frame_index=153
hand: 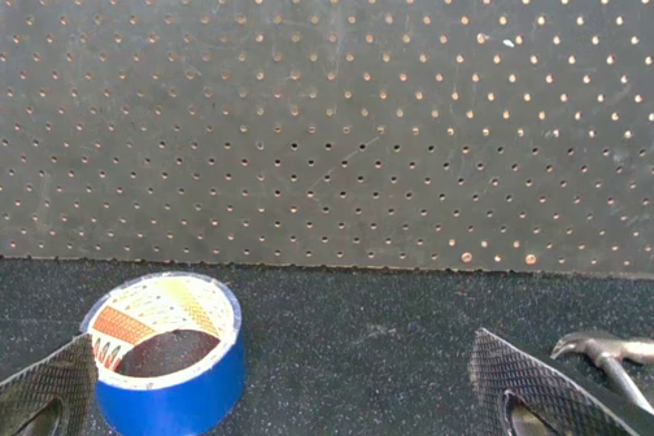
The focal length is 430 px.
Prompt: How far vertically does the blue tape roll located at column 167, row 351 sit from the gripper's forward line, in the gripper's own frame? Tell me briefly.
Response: Around 147 mm down, I think.

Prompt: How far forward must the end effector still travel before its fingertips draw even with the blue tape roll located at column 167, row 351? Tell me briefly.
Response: 130 mm from the fingertips.

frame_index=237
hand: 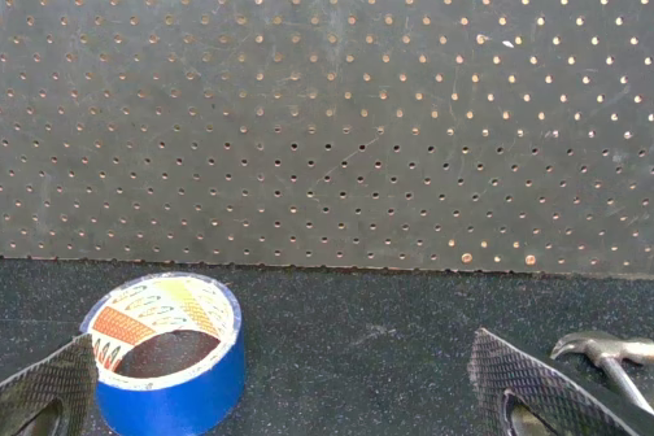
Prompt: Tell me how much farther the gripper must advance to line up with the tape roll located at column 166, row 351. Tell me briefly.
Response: About 130 mm along the axis.

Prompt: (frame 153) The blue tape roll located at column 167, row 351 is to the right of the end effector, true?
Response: no

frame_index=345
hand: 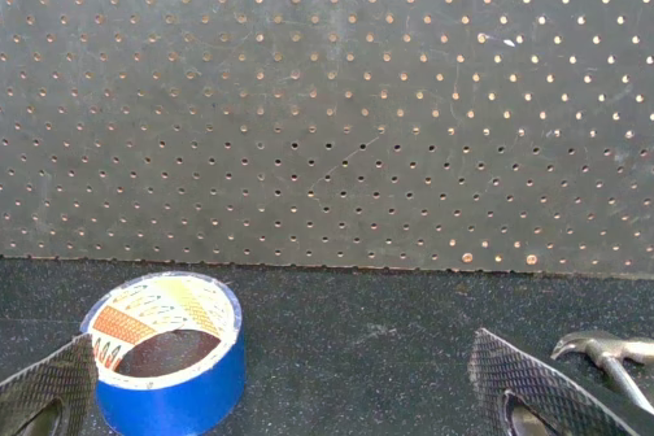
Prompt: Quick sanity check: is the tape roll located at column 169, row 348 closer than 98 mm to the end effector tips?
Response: no

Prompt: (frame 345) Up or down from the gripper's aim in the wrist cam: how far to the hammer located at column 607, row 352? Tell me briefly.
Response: Approximately 129 mm down.

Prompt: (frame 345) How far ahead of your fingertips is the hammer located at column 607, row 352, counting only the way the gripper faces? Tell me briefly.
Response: About 117 mm, forward only.

